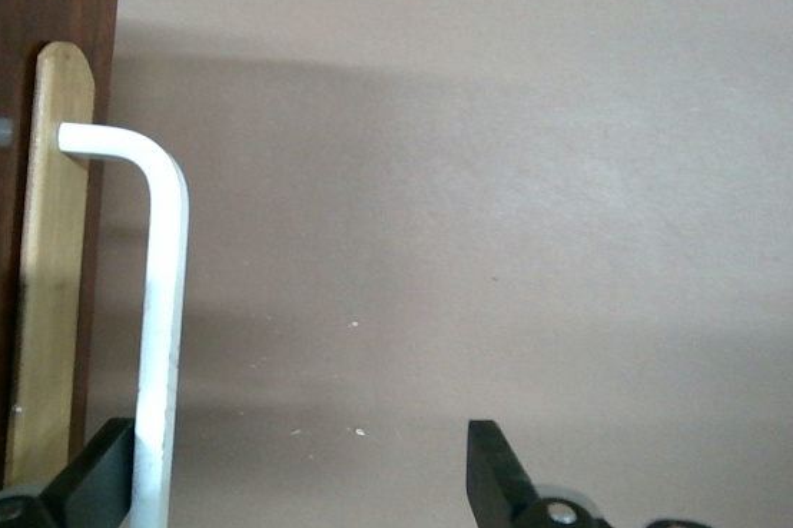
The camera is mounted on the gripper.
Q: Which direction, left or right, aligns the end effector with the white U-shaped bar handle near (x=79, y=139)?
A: left
